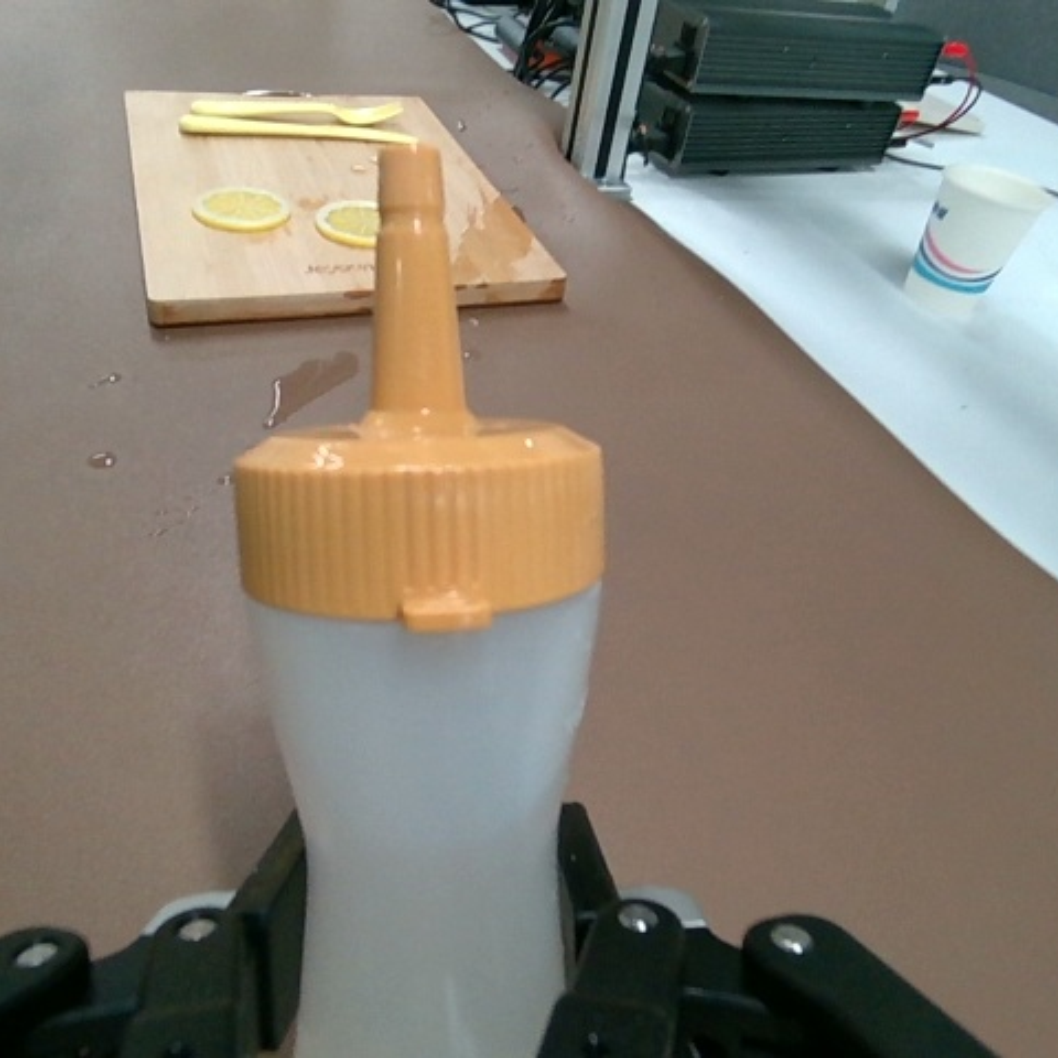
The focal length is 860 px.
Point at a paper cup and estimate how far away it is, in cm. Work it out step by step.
Position in the image: (977, 234)
Opposite edges: (925, 227), (1010, 257)
Size in pixels = √((1010 - 925)² + (257 - 227)²) = 90 px
Actual size ≈ 5.9 cm
Depth = focal length · actual size / size in pixels = 860 · 5.9 / 90 = 56.4 cm
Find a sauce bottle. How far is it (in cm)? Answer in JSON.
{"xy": [422, 730], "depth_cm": 11.9}
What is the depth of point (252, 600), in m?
0.122
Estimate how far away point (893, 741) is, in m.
0.311
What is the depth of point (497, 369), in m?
0.460
